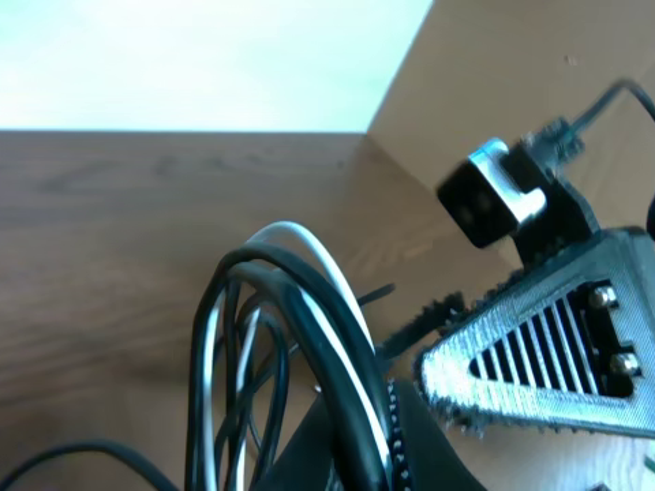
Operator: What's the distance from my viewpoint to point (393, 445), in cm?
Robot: The camera is 6.9cm from point (393, 445).
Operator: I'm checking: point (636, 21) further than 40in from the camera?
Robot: no
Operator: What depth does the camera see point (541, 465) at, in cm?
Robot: Depth: 50.5cm.
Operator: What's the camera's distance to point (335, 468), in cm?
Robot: Estimated at 6.7cm.
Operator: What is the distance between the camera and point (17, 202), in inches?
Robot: 18.5in, roughly.
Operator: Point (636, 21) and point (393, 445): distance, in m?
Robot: About 0.849m apart.
